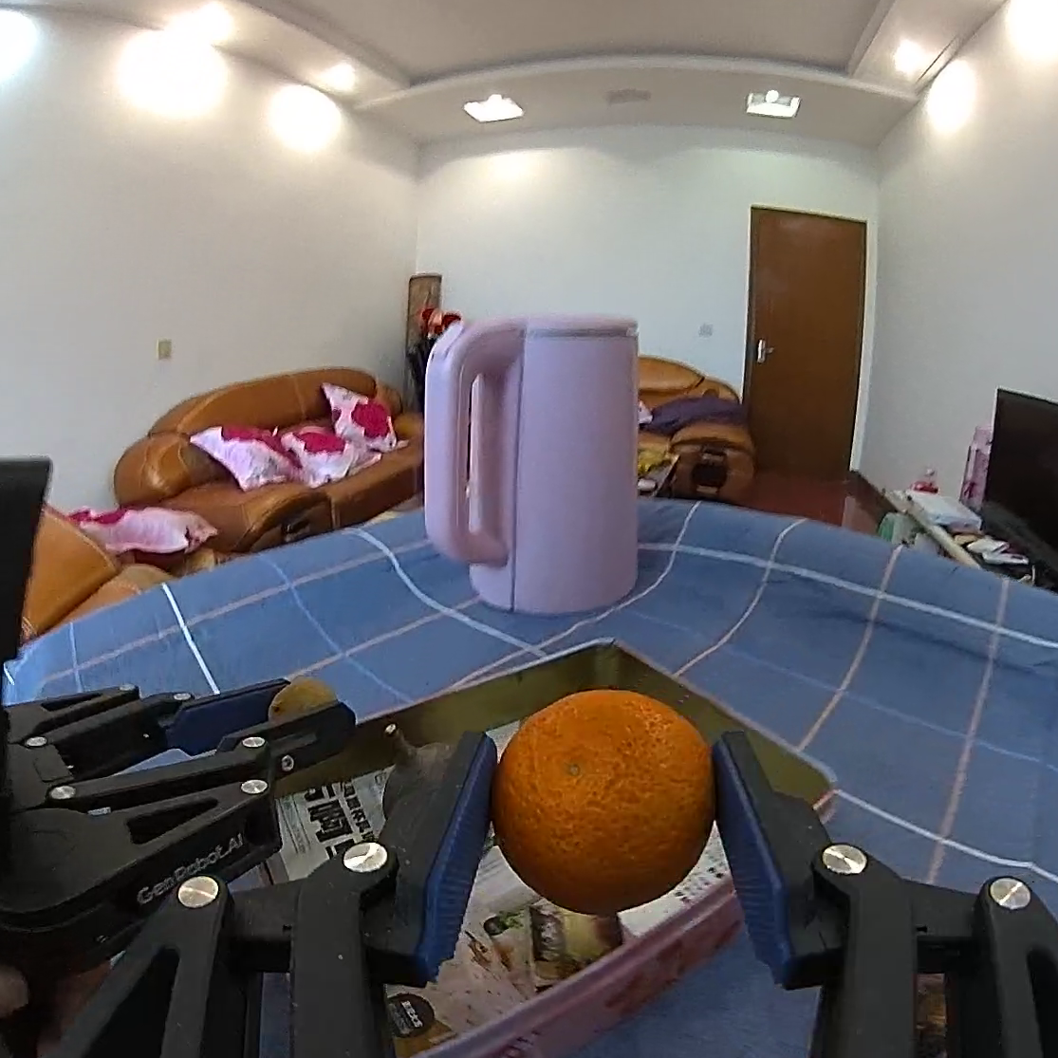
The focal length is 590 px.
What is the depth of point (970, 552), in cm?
157.0
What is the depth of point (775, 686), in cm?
34.7
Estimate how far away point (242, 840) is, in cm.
11.0
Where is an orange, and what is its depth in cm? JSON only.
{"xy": [604, 778], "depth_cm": 10.0}
